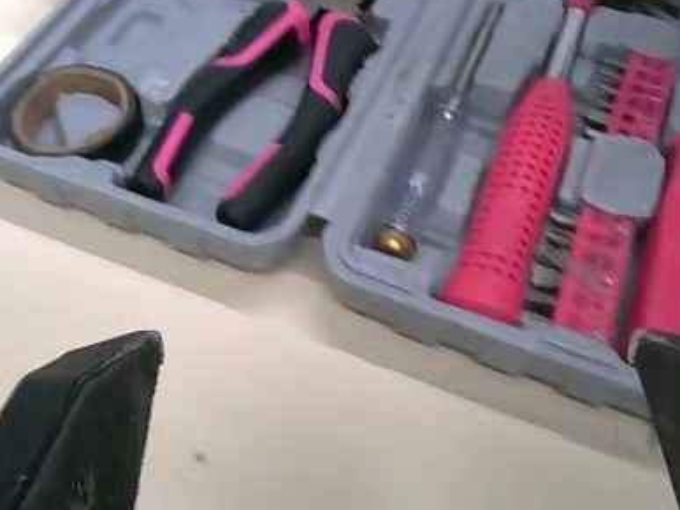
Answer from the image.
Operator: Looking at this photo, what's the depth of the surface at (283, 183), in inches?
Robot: 8.3
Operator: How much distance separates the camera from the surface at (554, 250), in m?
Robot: 0.213
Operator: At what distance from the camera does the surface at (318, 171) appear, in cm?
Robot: 21.5
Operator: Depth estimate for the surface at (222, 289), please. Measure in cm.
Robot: 20.8
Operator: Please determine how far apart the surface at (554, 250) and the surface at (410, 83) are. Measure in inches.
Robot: 2.9
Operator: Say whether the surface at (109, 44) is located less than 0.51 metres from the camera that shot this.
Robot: Yep.
